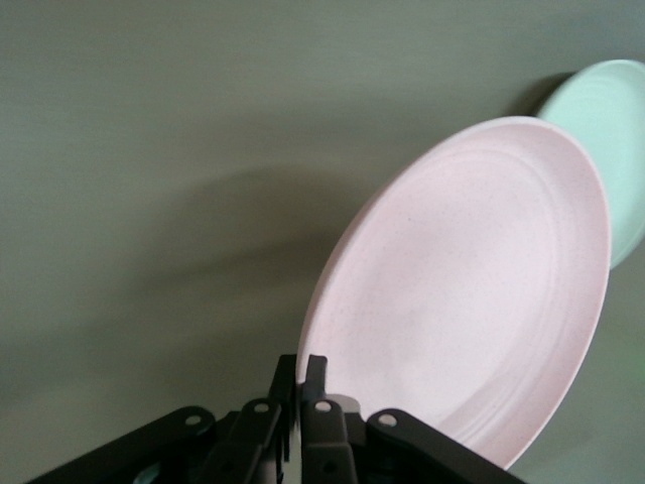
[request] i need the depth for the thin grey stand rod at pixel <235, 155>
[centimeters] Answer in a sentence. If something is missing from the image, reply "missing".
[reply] missing
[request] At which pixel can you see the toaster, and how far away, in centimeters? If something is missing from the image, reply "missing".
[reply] missing
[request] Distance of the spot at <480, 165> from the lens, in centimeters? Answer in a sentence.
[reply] The spot at <480, 165> sits 17.7 centimetres from the camera.
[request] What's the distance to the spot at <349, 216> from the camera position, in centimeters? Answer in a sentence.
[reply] Relative to the camera, the spot at <349, 216> sits at a depth of 29.6 centimetres.
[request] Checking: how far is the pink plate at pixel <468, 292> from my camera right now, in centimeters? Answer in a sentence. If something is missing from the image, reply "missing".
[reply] The image puts the pink plate at pixel <468, 292> at a depth of 20.2 centimetres.
